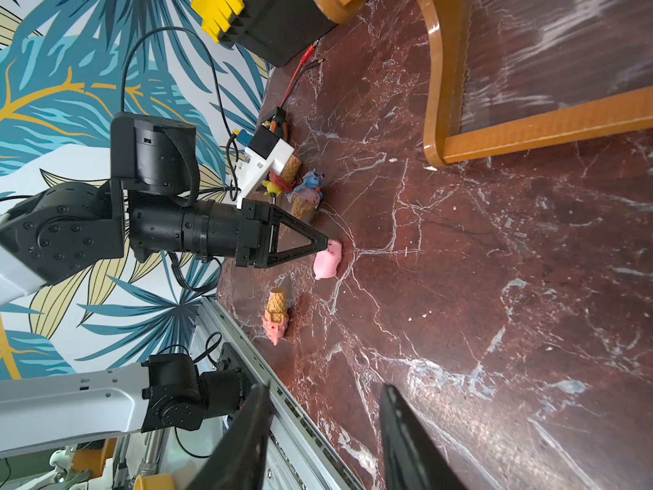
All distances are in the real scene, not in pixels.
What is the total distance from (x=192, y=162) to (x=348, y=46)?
0.295 m

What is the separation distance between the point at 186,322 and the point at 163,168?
566mm

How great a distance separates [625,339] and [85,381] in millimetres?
507

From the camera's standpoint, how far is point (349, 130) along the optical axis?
0.373 m

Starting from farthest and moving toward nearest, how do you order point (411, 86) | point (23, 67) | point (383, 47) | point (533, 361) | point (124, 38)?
1. point (124, 38)
2. point (23, 67)
3. point (383, 47)
4. point (411, 86)
5. point (533, 361)

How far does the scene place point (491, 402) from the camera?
0.668 feet

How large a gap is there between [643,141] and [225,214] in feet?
1.060

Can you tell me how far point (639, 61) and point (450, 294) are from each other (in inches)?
7.17

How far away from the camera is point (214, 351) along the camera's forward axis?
58.5 cm

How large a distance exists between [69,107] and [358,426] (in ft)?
2.251

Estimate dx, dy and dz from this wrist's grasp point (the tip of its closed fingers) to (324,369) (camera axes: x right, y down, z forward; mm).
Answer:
(-2, 92, 241)

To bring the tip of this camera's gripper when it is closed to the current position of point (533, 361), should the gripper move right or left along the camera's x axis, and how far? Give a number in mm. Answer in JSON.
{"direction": "right", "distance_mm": 141}

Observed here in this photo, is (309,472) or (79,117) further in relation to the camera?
(79,117)

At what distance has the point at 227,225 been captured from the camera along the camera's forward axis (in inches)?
11.28

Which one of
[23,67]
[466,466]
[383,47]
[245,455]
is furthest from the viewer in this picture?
[23,67]

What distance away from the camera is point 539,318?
0.191 metres

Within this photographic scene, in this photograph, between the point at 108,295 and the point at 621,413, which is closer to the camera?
the point at 621,413

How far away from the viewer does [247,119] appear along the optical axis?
2.293ft

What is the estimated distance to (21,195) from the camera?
0.476 metres

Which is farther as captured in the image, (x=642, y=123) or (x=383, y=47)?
(x=383, y=47)

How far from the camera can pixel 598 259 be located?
174 mm

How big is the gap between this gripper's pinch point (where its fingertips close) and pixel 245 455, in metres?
0.034

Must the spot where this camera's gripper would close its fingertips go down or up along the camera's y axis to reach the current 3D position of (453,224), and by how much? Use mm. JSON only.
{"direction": "up", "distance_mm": 67}

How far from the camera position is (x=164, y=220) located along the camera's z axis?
27.2cm

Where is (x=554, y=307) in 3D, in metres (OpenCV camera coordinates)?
(0.152, 0.039, 0.186)

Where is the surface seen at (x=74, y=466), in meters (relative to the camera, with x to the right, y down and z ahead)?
(-0.916, 0.750, 0.990)

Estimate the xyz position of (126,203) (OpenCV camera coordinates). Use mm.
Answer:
(-196, -38, 266)
